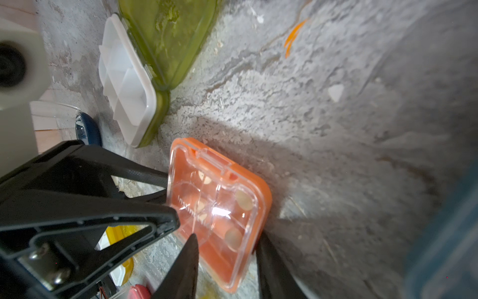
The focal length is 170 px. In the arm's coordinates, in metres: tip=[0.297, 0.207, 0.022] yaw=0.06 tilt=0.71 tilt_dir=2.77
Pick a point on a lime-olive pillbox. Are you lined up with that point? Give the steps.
Lime-olive pillbox: pixel (165, 38)
Where the gripper would land, going straight down: (230, 242)
Gap right in the picture ≈ -0.068 m
Gap up in the picture ≈ 0.117 m
Picture right, in the arm's axes = (cos(yaw), sin(yaw)) = (cos(0.06), sin(0.06)) = (0.998, 0.060)
Picture up, in the arm's axes = (-sin(yaw), cos(yaw)) = (-0.060, 0.998)
Move = gap right * picture right + gap up * picture up = -0.068 * (0.998, 0.060) + 0.117 * (-0.060, 0.998) = (-0.075, 0.113) m
Target = tip + move = (0.297, 0.207) + (-0.075, 0.113) = (0.222, 0.320) m
Length of the move = sqrt((-0.075)^2 + 0.113^2) = 0.136 m
Lined up (within 0.02 m)? 0.136 >= 0.02, so no
